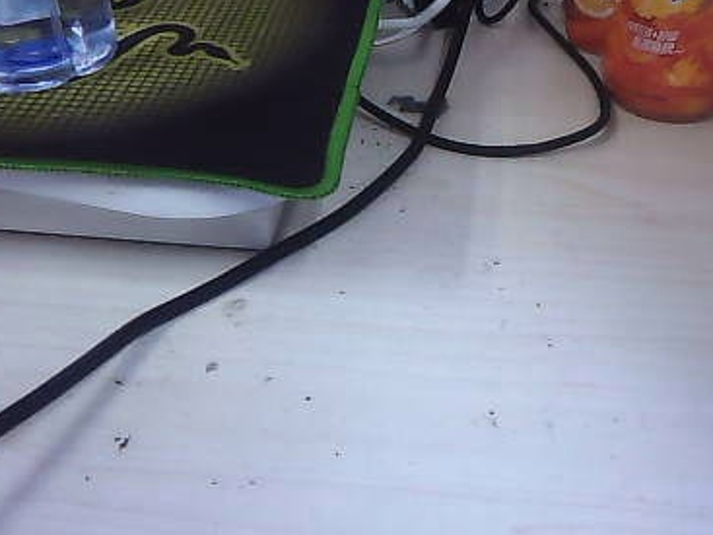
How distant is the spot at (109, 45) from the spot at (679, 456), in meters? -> around 0.245 m
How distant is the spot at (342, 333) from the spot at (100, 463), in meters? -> around 0.090 m
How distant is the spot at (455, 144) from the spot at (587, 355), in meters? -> around 0.138 m
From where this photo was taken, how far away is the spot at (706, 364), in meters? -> around 0.308 m
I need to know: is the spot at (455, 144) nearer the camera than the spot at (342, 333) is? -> no
